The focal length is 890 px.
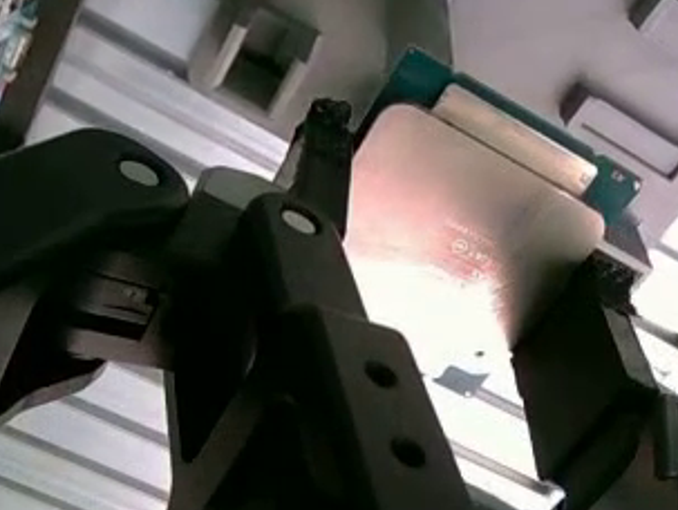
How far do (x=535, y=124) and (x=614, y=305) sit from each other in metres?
0.032

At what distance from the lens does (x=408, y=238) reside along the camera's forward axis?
149 mm

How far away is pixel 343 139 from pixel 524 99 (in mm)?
249

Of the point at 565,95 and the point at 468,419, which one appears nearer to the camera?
the point at 565,95

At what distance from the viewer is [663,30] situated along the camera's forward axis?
0.342m

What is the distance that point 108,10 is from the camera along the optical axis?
374 mm

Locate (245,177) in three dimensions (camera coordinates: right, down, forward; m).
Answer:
(-0.013, -0.011, 0.125)

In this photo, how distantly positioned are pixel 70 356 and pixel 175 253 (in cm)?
1.8

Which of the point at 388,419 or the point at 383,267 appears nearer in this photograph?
the point at 388,419

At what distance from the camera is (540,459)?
0.138m

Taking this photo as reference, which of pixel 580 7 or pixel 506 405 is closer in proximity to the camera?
pixel 580 7

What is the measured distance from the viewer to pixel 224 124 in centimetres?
39.5

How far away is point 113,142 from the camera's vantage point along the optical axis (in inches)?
4.37

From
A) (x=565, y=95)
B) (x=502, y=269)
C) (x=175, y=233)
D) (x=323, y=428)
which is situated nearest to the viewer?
(x=323, y=428)

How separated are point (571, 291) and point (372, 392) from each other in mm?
76

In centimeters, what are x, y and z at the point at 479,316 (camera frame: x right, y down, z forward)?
(2.5, 1.1, 15.6)

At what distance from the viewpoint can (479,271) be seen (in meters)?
0.152

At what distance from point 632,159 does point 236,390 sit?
12.10 inches

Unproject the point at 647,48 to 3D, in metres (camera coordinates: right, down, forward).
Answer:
(0.125, -0.084, 0.357)

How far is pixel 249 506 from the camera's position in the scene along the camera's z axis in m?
0.077

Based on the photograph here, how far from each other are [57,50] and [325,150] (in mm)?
262

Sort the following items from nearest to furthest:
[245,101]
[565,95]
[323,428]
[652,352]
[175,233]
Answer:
[323,428] < [175,233] < [245,101] < [565,95] < [652,352]

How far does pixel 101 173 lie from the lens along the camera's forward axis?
0.342ft
